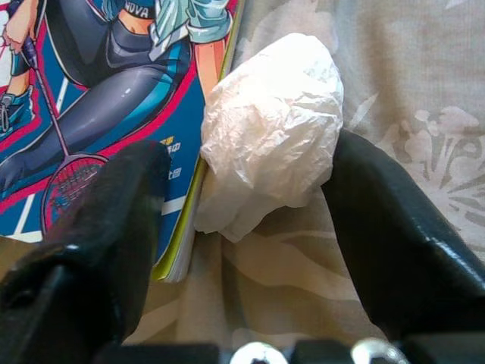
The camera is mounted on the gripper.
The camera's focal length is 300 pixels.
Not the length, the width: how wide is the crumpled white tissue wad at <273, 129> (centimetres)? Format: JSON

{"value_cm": 4.0}

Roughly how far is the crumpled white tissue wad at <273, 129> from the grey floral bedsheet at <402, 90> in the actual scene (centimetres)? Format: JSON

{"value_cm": 6.8}

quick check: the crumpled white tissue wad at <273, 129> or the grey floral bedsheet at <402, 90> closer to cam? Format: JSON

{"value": "crumpled white tissue wad"}

